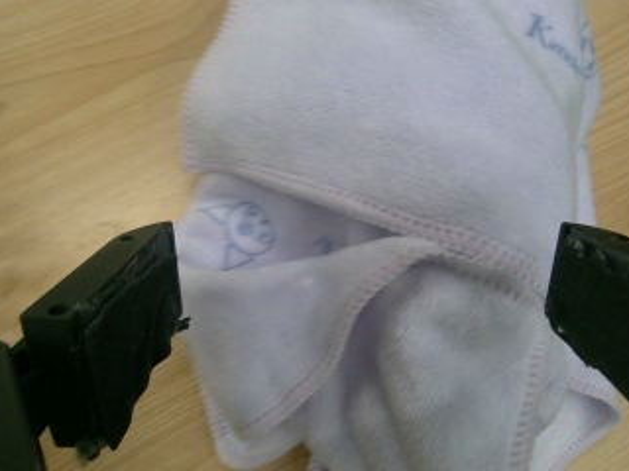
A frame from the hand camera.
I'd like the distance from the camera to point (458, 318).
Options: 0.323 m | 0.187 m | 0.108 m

0.108 m

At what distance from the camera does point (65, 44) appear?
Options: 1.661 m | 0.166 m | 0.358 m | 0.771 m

0.166 m

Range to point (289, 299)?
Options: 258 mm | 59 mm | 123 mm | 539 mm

123 mm

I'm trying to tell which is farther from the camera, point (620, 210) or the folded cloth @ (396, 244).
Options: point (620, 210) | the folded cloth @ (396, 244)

point (620, 210)

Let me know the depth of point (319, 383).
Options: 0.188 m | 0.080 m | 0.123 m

0.123 m

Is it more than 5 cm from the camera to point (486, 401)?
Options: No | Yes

Yes

